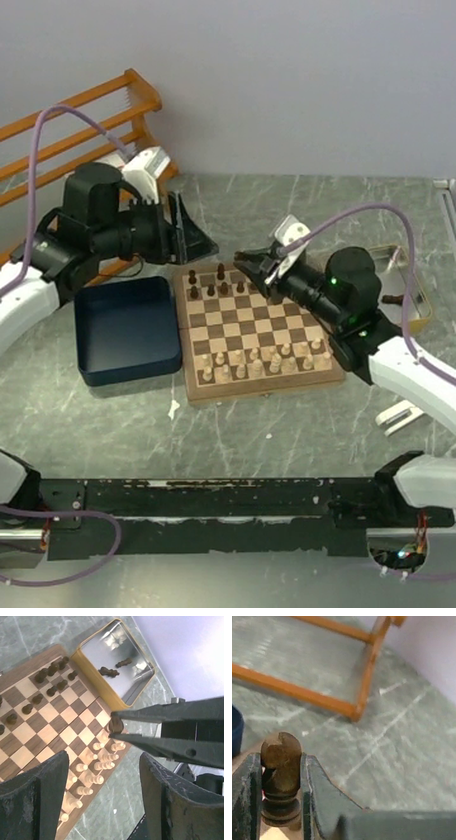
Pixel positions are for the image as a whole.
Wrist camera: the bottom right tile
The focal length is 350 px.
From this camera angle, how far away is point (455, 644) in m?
0.552

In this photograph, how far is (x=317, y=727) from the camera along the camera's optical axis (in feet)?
1.546

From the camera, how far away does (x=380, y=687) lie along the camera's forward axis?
556 millimetres

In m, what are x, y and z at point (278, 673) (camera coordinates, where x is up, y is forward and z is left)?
(0.080, 0.507, 0.097)

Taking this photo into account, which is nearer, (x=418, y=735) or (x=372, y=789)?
(x=372, y=789)

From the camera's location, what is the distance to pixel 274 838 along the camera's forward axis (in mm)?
338

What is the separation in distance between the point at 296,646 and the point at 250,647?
7.3 cm

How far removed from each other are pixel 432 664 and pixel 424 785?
0.217 metres

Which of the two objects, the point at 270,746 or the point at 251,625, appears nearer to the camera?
the point at 270,746

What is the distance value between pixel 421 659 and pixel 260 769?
20.08 inches

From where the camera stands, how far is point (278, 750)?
0.137 metres

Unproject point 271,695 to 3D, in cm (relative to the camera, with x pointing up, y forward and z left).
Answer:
(4.5, 47.9, 10.1)

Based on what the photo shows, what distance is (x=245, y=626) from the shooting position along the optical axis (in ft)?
1.795

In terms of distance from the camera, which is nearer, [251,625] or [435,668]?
[251,625]

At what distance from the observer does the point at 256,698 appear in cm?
46.8

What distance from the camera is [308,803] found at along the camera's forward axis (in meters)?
0.096

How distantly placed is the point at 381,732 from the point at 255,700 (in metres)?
0.180
